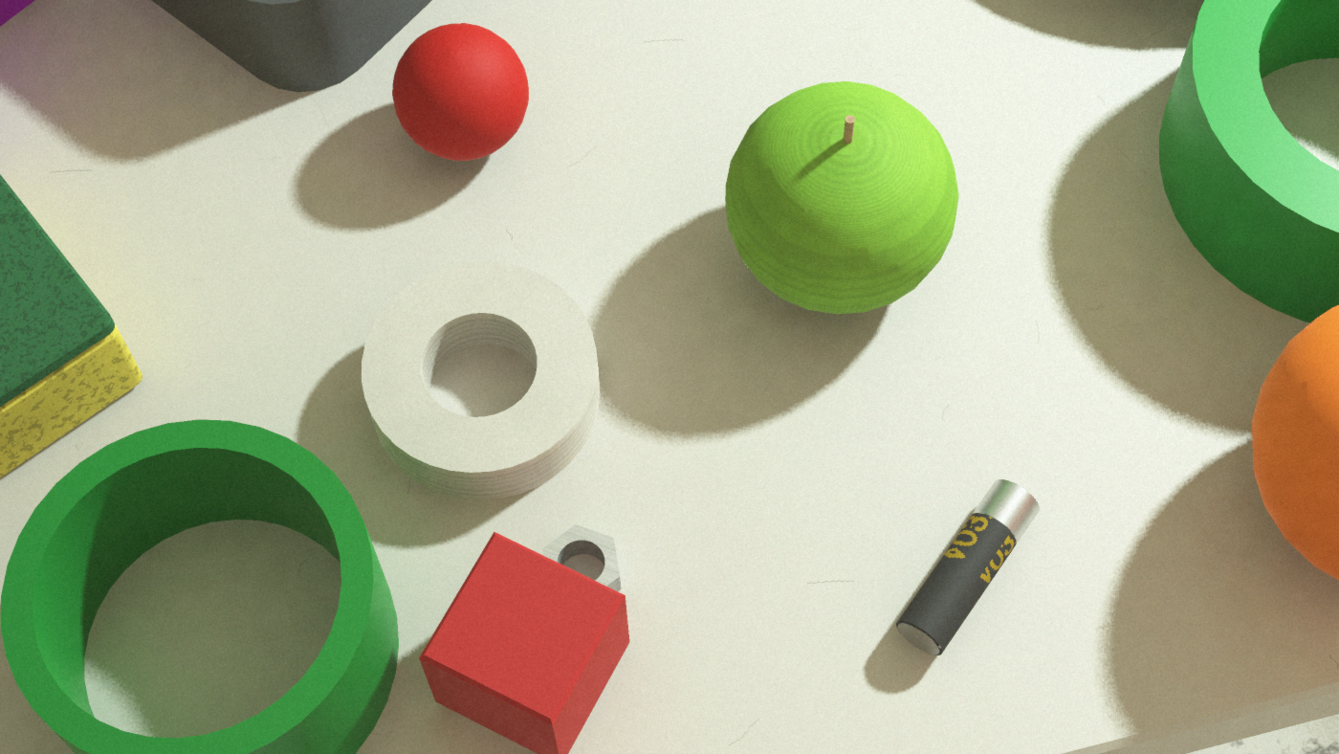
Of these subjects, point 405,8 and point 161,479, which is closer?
point 161,479

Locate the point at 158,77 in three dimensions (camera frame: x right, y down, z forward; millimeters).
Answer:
(-156, -92, 642)

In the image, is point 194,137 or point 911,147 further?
point 194,137

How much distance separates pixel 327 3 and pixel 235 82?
2.01 inches

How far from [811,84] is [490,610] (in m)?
0.20

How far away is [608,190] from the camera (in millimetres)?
622

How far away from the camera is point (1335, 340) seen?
525 mm

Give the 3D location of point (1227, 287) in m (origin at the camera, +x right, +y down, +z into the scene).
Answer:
(0.161, -0.026, 0.604)

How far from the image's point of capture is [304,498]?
0.54 m

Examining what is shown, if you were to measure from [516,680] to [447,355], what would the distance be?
0.383ft

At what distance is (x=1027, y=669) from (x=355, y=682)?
176 mm

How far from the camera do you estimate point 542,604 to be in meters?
0.53

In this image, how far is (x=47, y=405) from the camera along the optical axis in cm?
57.1

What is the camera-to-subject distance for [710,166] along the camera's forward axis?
625 millimetres

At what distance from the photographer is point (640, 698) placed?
553 mm

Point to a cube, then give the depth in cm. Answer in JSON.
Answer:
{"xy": [526, 647], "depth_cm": 52.0}

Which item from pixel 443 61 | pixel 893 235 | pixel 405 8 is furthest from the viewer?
pixel 405 8

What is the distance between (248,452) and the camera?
0.53 m
